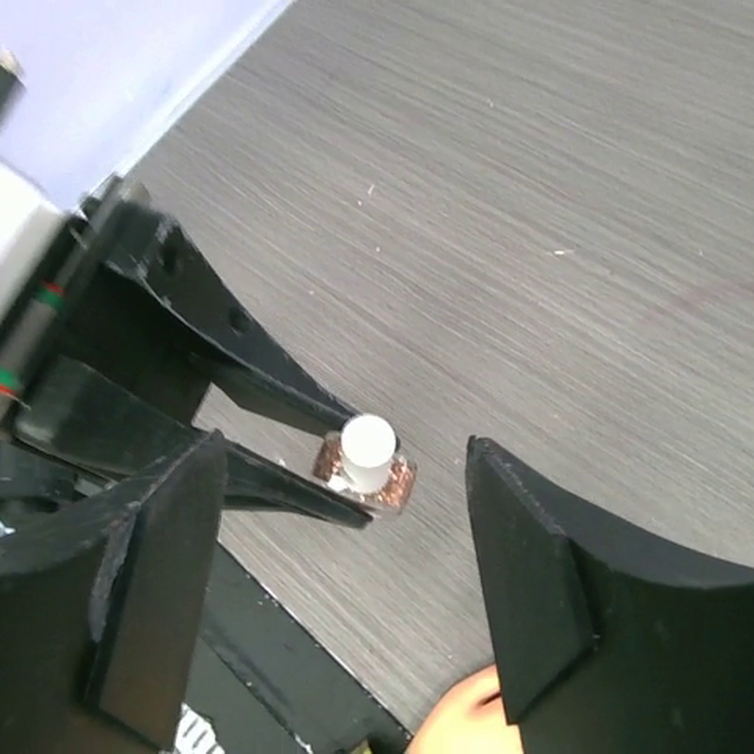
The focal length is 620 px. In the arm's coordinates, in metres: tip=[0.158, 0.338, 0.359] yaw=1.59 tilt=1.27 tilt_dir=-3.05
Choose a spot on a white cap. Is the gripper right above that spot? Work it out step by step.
White cap: pixel (368, 439)
Going straight down, the gripper lands at: (370, 481)
Offset right in the image ≈ 0.001 m
Offset up in the image ≈ 0.010 m
Image right, in the arm's axes = (cos(yaw), sin(yaw)) = (cos(1.59), sin(1.59)) = (-0.019, 1.000)
Image up, in the arm's axes = (-sin(yaw), cos(yaw)) = (-1.000, -0.019)
Move = offset right · image right + offset up · image up = 0.001 · (-0.019, 1.000) + 0.010 · (-1.000, -0.019) = (-0.010, 0.001) m
Target = tip + move = (0.158, 0.338) + (-0.010, 0.001) = (0.148, 0.339) m
Distance to move = √((-0.010)² + 0.001²) = 0.010 m
Lined up (within 0.02 m)? 0.010 < 0.02, so yes
